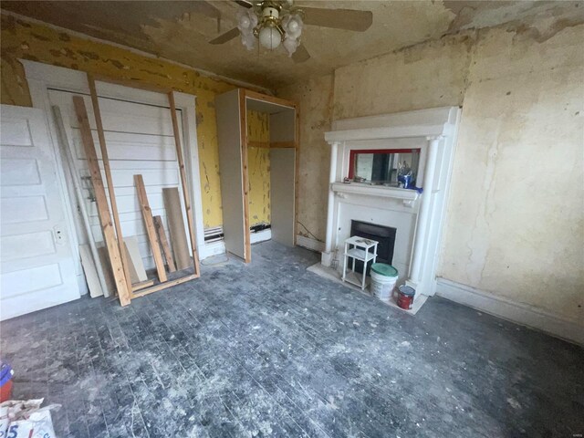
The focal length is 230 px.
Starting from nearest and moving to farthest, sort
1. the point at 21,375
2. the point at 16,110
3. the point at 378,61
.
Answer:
1. the point at 21,375
2. the point at 16,110
3. the point at 378,61

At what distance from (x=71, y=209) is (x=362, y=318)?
3.11 m

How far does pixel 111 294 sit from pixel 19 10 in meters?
2.60

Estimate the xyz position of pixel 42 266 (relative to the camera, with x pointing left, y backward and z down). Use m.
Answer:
(2.40, -2.24, 0.46)

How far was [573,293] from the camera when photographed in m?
1.92

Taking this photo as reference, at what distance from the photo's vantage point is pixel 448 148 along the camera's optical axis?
2.25m

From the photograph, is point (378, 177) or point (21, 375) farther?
point (378, 177)

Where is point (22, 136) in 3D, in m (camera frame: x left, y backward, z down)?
(2.37, -2.05, -0.73)

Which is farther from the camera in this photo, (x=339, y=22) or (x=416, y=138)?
(x=416, y=138)

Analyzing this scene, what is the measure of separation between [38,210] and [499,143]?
14.0ft

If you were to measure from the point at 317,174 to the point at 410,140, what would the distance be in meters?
1.44

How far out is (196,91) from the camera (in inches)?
121

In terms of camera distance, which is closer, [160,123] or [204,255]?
[160,123]

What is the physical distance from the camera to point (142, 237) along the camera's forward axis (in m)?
2.98

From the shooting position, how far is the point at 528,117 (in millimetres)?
1932

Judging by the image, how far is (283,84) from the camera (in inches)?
145

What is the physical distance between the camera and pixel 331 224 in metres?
3.23

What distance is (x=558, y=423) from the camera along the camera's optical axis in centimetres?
135

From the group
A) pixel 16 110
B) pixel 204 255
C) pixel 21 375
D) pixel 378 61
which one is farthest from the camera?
pixel 204 255

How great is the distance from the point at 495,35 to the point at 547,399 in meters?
2.76

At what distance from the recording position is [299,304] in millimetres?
2422

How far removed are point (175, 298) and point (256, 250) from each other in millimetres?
1524

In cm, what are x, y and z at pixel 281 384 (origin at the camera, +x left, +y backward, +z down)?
(7, -156, 111)
